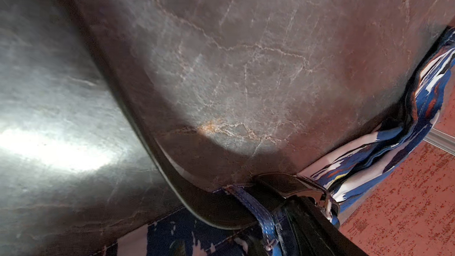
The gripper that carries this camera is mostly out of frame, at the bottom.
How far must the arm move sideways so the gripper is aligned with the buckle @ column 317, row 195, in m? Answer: 0.100 meters to the right
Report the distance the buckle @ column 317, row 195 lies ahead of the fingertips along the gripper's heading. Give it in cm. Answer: 9.6 centimeters
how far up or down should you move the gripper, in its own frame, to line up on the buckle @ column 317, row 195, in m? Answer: 0.058 meters down
